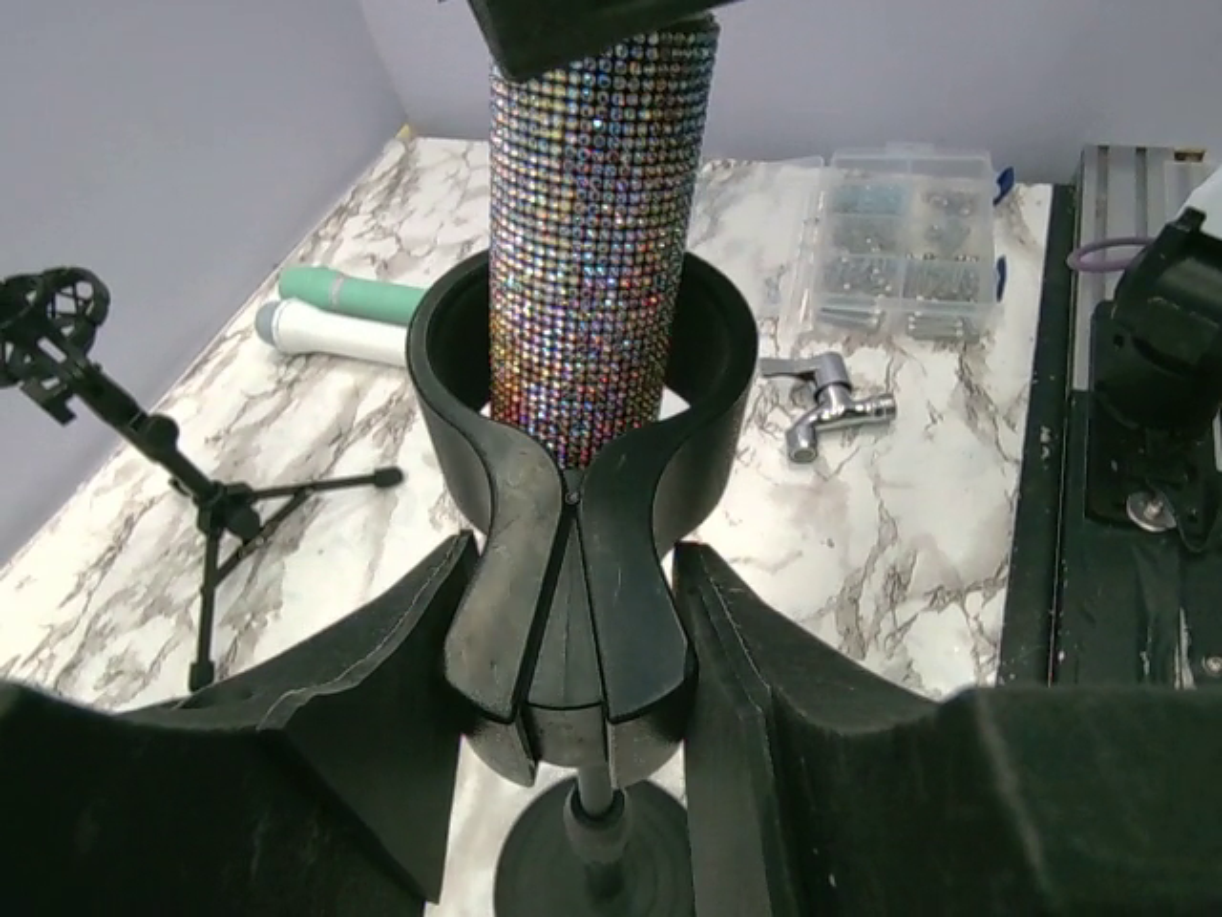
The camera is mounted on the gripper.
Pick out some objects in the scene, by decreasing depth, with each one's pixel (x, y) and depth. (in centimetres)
1. green microphone: [331, 291], 67.1 cm
2. white microphone: [293, 327], 65.3 cm
3. clear plastic organizer box: [894, 237], 62.2 cm
4. silver metal faucet: [835, 404], 53.0 cm
5. black mini tripod: [50, 321], 44.4 cm

